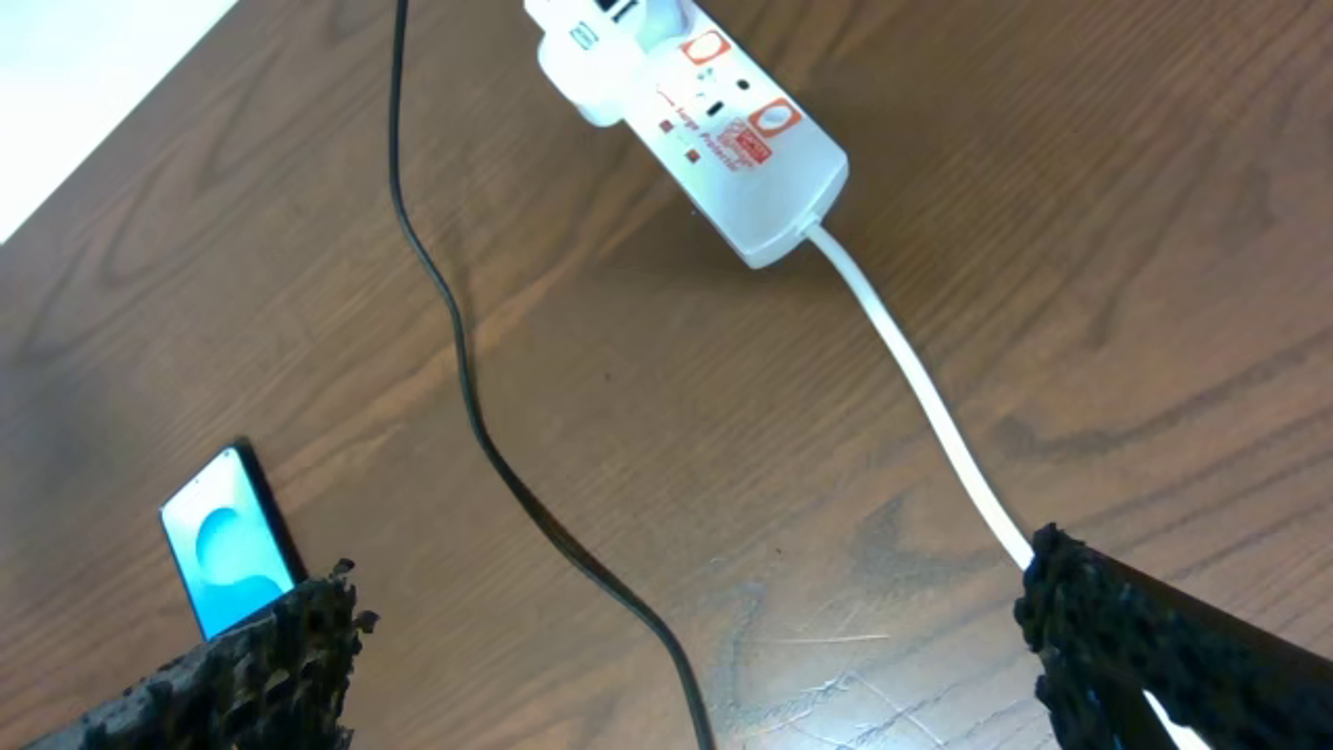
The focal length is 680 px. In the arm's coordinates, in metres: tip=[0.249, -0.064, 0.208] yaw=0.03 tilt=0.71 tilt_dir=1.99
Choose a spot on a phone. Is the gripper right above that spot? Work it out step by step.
Phone: at (234, 551)
Going straight down, the gripper lands at: (813, 554)
Gap right in the image: about -0.327 m
Gap up in the image: about -0.007 m
Image right, in the arm's axes = (cos(yaw), sin(yaw)) = (cos(0.03), sin(0.03)) = (1.000, 0.030)
Image up, in the arm's axes = (-sin(yaw), cos(yaw)) = (-0.030, 1.000)
Move = gap right * image right + gap up * image up = -0.327 * (1.000, 0.030) + (-0.007) * (-0.030, 1.000) = (-0.327, -0.017) m
Target = tip + move = (0.249, -0.064) + (-0.327, -0.017) = (-0.078, -0.081) m
Distance to move = sqrt((-0.327)^2 + (-0.017)^2) = 0.327 m
Lined up (within 0.02 m)? 0.327 >= 0.02, so no
